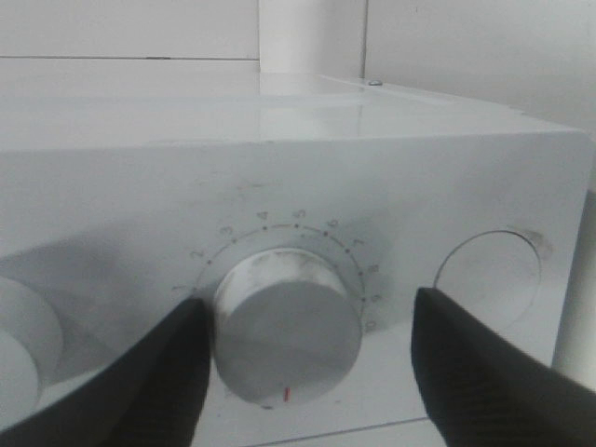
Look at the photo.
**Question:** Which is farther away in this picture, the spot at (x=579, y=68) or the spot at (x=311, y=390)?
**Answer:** the spot at (x=579, y=68)

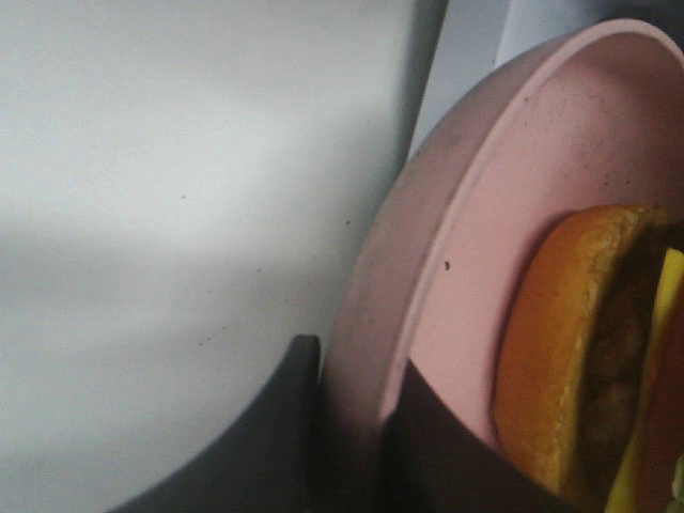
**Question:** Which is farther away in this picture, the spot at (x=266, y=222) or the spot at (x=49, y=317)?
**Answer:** the spot at (x=266, y=222)

